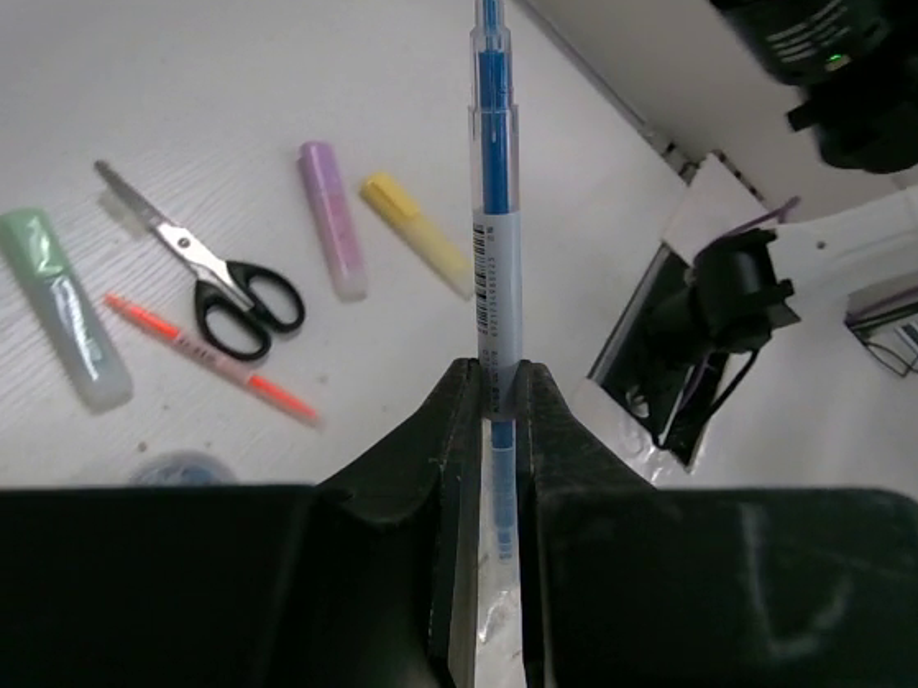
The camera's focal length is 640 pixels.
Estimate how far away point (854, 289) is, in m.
0.475
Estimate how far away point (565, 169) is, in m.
0.634
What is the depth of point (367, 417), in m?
0.426
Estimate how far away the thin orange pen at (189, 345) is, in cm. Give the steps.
Real span ≈ 14.0 cm
Opposite edges: (105, 297), (317, 418)
Span in the image = √((317 − 105)² + (418 − 297)²) = 244 px
Depth = focal length × real span ÷ span in the image = 640 × 14.0 ÷ 244 = 36.7 cm
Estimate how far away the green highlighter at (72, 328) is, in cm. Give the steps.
Real span ≈ 12.1 cm
Opposite edges: (11, 211), (114, 406)
Span in the image = √((114 − 11)² + (406 − 211)²) = 221 px
Depth = focal length × real span ÷ span in the image = 640 × 12.1 ÷ 221 = 35.0 cm
